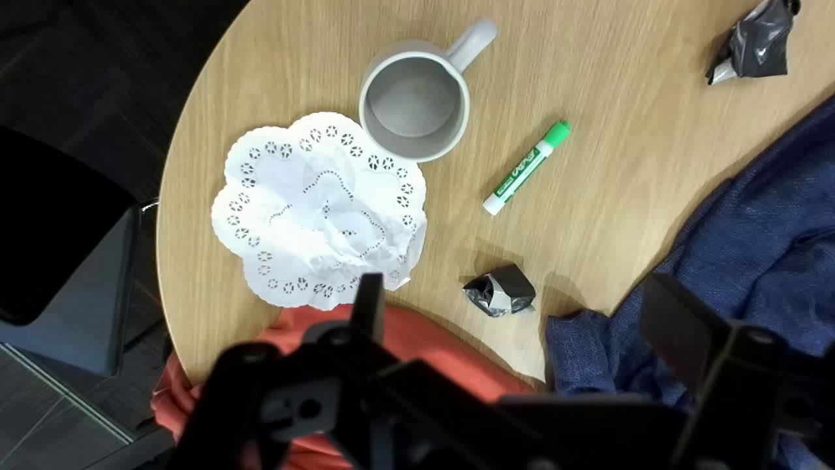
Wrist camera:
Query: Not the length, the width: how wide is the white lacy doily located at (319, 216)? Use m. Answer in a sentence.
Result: The white lacy doily located at (319, 216) is approximately 0.235 metres in width.
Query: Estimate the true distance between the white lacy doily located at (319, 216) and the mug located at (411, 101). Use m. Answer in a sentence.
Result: The distance separating the white lacy doily located at (319, 216) and the mug located at (411, 101) is roughly 0.154 metres.
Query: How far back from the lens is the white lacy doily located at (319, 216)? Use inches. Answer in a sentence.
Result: The white lacy doily located at (319, 216) lies at roughly 20.0 inches from the camera.
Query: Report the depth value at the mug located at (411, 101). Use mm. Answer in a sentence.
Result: The range from the camera to the mug located at (411, 101) is 465 millimetres.
